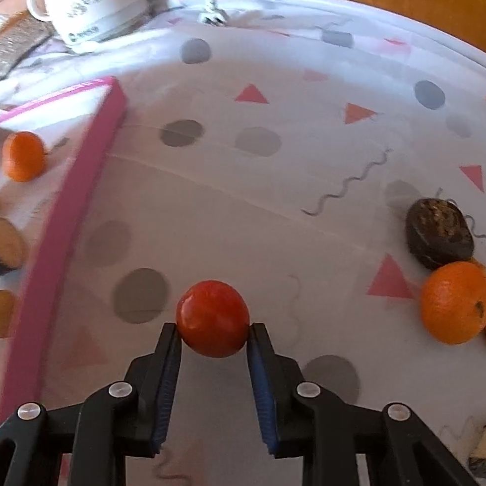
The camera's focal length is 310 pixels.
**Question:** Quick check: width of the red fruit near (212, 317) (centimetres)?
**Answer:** About 2.8 centimetres.

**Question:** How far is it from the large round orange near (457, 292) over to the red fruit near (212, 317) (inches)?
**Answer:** ~4.2 inches

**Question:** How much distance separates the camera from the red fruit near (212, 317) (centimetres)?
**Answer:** Maybe 10.8 centimetres.

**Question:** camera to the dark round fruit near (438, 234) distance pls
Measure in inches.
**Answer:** Somewhere near 4.9 inches.

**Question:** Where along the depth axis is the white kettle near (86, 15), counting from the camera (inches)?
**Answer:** Approximately 11.8 inches.

